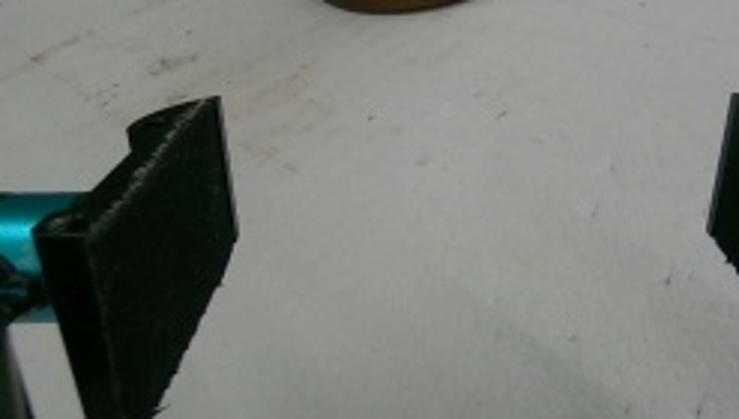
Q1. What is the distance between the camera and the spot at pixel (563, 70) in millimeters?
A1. 219 millimeters.

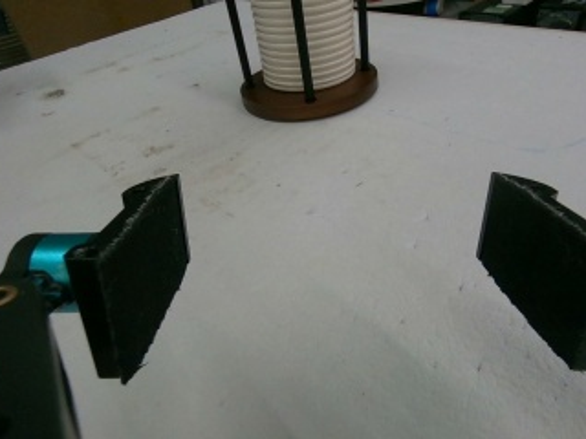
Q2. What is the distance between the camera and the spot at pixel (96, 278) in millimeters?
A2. 71 millimeters.

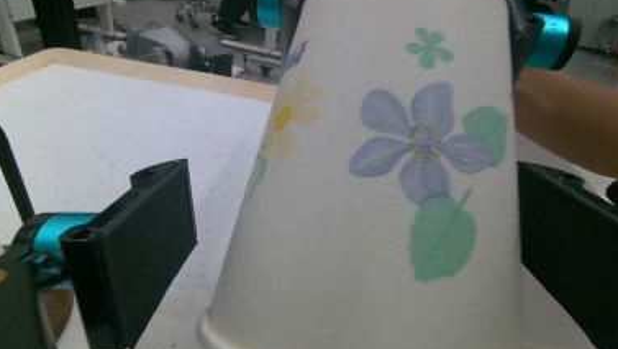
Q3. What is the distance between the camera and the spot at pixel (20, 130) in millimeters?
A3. 371 millimeters.

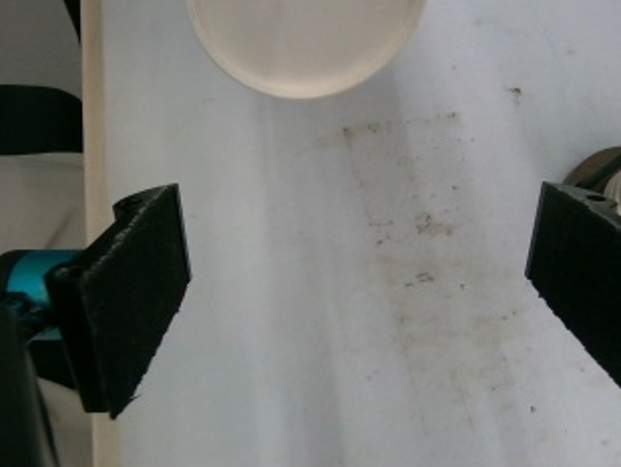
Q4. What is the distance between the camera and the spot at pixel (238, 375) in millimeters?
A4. 213 millimeters.

